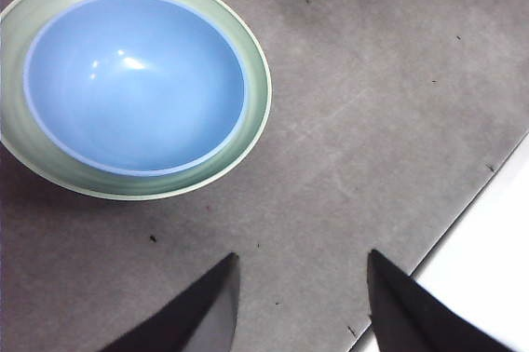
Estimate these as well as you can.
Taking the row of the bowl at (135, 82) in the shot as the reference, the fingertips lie below it.
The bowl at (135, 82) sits 26.1 centimeters from the gripper's fingertips.
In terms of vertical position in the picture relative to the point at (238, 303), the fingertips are further up.
